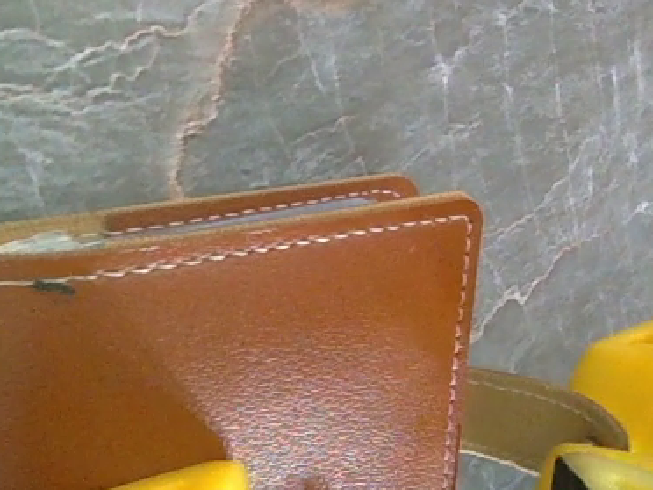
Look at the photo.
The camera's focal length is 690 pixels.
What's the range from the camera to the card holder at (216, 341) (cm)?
8.8 cm.
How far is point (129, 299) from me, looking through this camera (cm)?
8.1 cm.
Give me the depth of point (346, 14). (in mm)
118 mm.
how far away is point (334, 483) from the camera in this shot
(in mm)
105 mm.
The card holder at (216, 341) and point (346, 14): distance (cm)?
6.2 cm.
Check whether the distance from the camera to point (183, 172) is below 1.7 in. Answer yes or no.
No.
